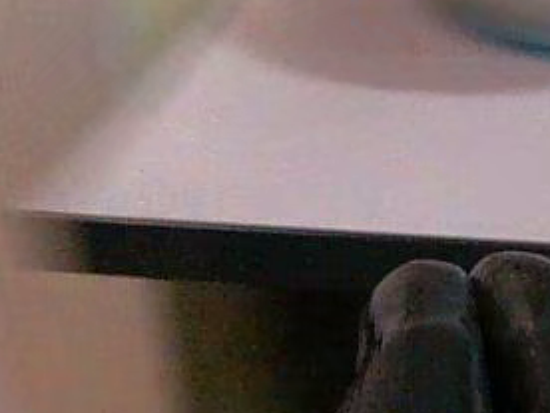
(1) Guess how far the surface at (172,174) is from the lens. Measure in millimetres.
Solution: About 224 mm
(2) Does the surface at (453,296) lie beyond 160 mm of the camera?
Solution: No
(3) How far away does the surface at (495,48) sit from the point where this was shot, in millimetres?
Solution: About 312 mm
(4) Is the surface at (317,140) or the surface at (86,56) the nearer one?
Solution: The surface at (317,140)
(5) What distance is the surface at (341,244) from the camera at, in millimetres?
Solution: About 193 mm
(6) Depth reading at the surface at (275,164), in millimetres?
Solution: About 229 mm
